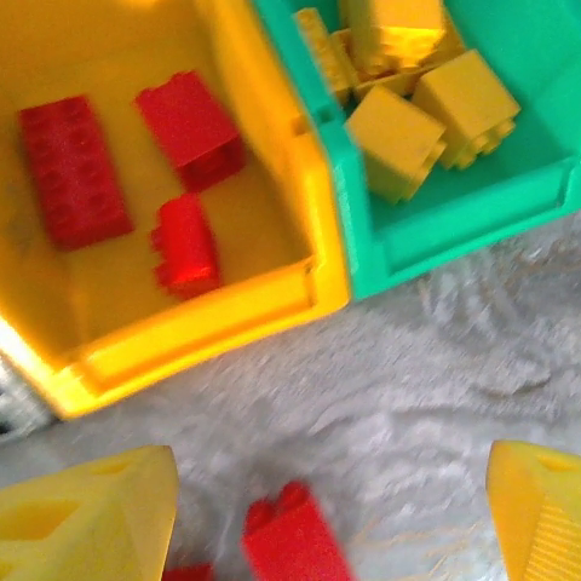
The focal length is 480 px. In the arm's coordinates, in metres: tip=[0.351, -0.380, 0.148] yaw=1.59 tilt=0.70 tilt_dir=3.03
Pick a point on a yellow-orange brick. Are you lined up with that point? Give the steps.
Yellow-orange brick: pixel (460, 91)
Going straight down, the gripper lands at: (299, 435)
Error right in the picture ≈ 0.071 m
Error up in the picture ≈ 0.155 m
Picture right, in the arm's axes = (cos(yaw), sin(yaw)) = (cos(1.59), sin(1.59)) = (-0.019, 1.000)
Picture up, in the arm's axes = (-sin(yaw), cos(yaw)) = (-1.000, -0.019)
Move = error right * picture right + error up * picture up = 0.071 * (-0.019, 1.000) + 0.155 * (-1.000, -0.019) = (-0.156, 0.068) m
Target = tip + move = (0.351, -0.380) + (-0.156, 0.068) = (0.195, -0.312) m
Length of the move = sqrt((-0.156)^2 + 0.068^2) = 0.170 m
Lined up (within 0.02 m)? 0.170 >= 0.02, so no
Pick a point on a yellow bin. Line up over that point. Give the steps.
Yellow bin: pixel (84, 320)
Going straight down, the gripper lands at: (299, 435)
Error right in the picture ≈ -0.096 m
Error up in the picture ≈ 0.050 m
Picture right, in the arm's axes = (cos(yaw), sin(yaw)) = (cos(1.59), sin(1.59)) = (-0.019, 1.000)
Picture up, in the arm's axes = (-sin(yaw), cos(yaw)) = (-1.000, -0.019)
Move = error right * picture right + error up * picture up = -0.096 * (-0.019, 1.000) + 0.050 * (-1.000, -0.019) = (-0.048, -0.097) m
Target = tip + move = (0.351, -0.380) + (-0.048, -0.097) = (0.303, -0.477) m
Length of the move = sqrt((-0.048)^2 + (-0.097)^2) = 0.108 m
Already lined up (within 0.02 m)? 0.108 >= 0.02, so no
